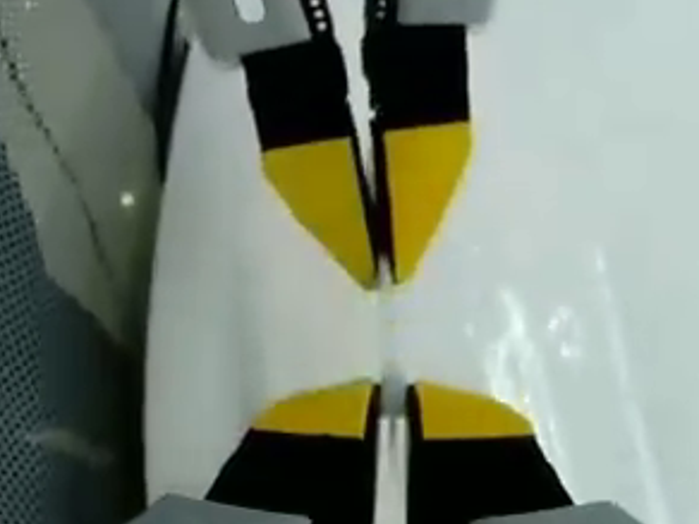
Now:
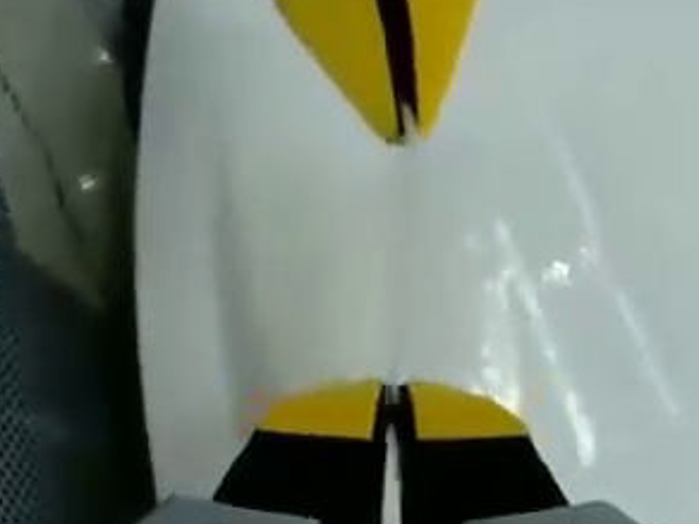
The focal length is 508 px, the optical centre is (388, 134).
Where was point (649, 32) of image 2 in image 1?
[686, 93]
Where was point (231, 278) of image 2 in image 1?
[241, 317]
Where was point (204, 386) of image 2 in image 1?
[204, 414]
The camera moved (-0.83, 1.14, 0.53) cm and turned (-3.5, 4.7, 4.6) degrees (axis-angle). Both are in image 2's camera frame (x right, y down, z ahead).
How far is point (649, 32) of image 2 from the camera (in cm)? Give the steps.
Match in image 1: (686, 93)
Lens distortion: too large to triangulate
Depth ≈ 42.3 cm
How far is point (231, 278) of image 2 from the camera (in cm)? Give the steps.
Match in image 1: (241, 317)
Lens distortion: too large to triangulate
Depth ≈ 17.5 cm
